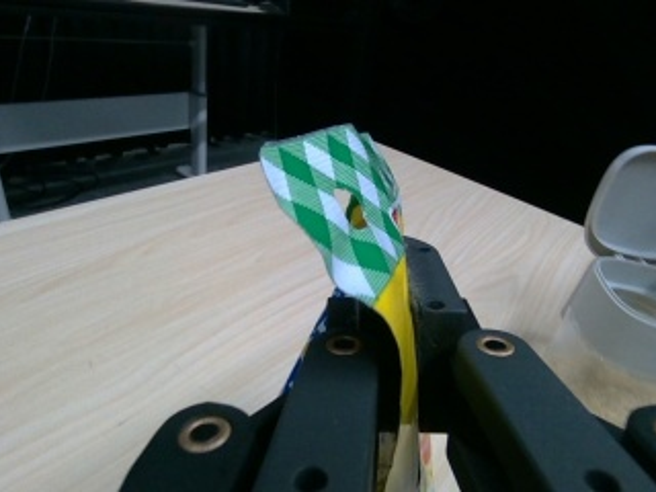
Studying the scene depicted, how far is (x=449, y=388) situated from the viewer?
0.256ft

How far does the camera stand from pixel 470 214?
0.57 meters

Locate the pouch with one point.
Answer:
(343, 210)

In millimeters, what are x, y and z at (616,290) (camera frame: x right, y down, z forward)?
(200, 31, 296)

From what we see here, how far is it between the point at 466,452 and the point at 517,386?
16 millimetres

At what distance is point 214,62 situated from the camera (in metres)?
2.35

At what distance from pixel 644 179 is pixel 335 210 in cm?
29.8

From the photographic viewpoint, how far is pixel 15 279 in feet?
1.15

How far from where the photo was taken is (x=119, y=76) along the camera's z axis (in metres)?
1.76

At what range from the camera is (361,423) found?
57 millimetres

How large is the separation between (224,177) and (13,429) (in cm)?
36.6

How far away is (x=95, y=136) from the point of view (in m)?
1.73

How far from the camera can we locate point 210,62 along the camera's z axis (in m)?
2.34

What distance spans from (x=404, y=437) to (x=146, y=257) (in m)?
0.37

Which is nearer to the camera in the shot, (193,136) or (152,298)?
(152,298)

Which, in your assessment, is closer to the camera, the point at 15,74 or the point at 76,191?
the point at 15,74

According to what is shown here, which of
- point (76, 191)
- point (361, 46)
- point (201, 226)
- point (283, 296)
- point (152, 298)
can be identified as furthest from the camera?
point (76, 191)

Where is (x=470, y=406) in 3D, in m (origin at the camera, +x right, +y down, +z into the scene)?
(0.023, 0.026, 0.070)
